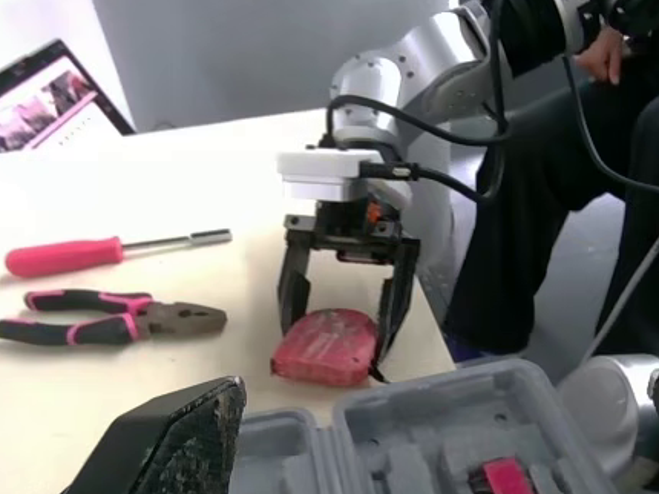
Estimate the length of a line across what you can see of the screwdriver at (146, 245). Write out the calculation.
True size ~ 17.7 cm
Opposite edges: (7, 265), (230, 234)
Size in the image = sqrt((230 - 7)**2 + (265 - 234)**2) = 225 px
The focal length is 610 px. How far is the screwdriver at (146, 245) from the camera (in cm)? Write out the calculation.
Depth = focal length * true size / size in the image = 610 * 17.7 / 225 = 48.0 cm
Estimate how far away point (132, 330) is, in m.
0.405
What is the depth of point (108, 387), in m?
0.379
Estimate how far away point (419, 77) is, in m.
0.385
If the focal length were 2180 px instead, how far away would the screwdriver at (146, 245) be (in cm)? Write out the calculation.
Depth = focal length * true size / size in the image = 2180 * 17.7 / 225 = 171.5 cm
